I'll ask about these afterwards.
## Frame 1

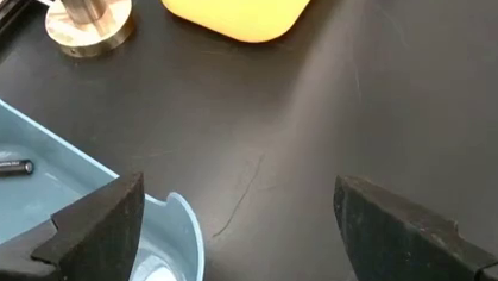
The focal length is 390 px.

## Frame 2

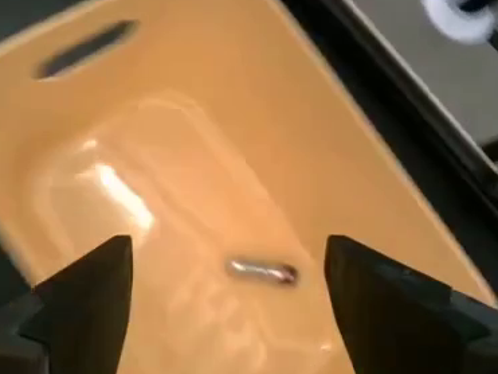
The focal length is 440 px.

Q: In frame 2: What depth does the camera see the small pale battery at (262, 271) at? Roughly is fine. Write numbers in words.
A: Thirty-four centimetres.
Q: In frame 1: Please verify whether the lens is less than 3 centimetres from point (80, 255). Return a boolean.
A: False
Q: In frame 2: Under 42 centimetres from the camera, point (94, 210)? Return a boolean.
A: True
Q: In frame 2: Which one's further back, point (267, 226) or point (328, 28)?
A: Point (328, 28).
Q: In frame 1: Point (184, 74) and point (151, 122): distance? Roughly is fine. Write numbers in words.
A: Seven centimetres.
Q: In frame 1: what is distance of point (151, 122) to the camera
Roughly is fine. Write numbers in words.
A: Thirty-eight centimetres.
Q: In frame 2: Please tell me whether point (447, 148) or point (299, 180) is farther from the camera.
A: Point (447, 148).
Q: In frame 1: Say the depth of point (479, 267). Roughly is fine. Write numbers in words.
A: Six centimetres.
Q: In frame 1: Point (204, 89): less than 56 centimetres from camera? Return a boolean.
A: True
